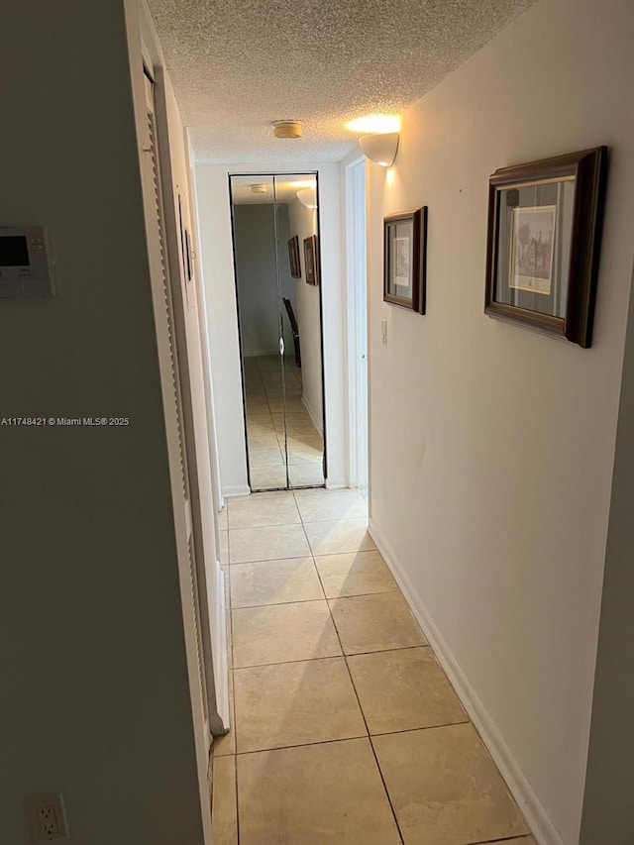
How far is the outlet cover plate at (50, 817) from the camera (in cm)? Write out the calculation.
Edges: (47, 793), (47, 842)
Real size: about 10.8 cm
Apparent size = 842 - 793 = 49 px
Focal length: about 630 px
Depth = focal length * real size / apparent size = 630 * 10.8 / 49 = 138.9 cm
